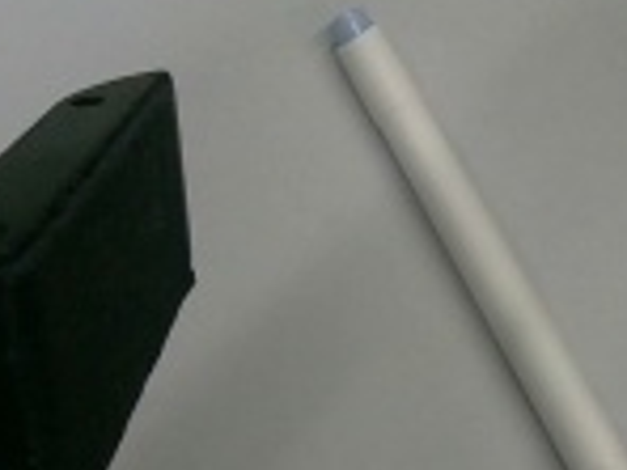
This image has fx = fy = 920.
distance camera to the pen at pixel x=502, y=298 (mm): 204
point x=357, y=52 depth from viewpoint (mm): 220
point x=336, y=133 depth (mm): 221
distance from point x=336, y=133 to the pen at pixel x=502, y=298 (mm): 56
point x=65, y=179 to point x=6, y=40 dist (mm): 147
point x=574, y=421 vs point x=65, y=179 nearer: point x=65, y=179
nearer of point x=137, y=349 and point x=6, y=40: point x=137, y=349
